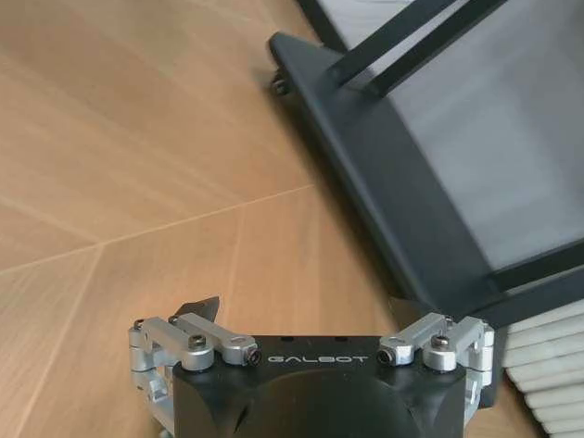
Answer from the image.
Question: Estimate depth: point x=367, y=121. In cm, please.
Answer: 69.7

Question: what depth is point x=215, y=143 at
In cm, please.
Answer: 48.1

Question: Could you estimate how far point x=413, y=258 is from the camera (cm)?
Answer: 55.3

Question: Distance from camera: which is greater, point x=351, y=24 or point x=173, y=80?
Answer: point x=351, y=24

Question: Let me check the distance from point x=367, y=121 to point x=378, y=318. In cm, please.
Answer: 36.7

Question: Please tell me the depth of point x=247, y=211 as seen from the camera. In cm, please.
Answer: 46.0

Question: Camera-to-point x=378, y=318 range (cm)?
Answer: 56.1

